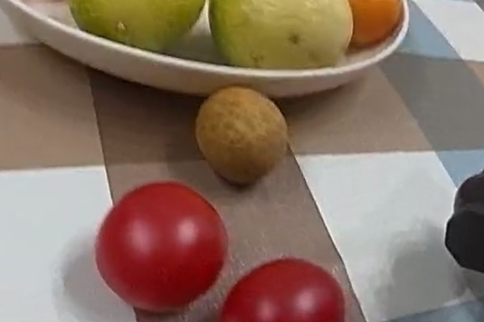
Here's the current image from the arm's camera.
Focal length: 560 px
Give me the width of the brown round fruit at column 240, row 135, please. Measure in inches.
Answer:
1.1
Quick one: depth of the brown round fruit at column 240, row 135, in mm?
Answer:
159
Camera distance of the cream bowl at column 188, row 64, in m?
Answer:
0.165
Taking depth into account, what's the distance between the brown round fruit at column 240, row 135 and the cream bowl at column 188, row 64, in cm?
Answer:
2.7
